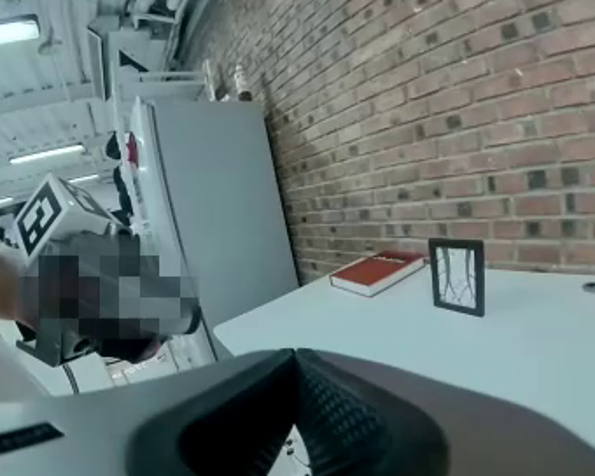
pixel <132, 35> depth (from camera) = 1595 mm
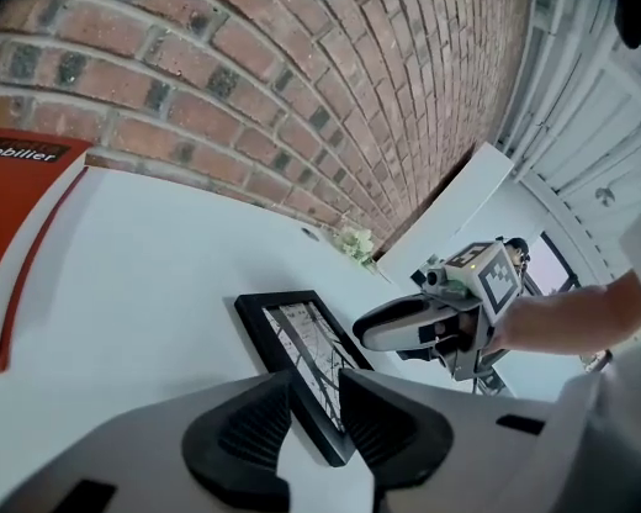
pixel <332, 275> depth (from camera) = 378 mm
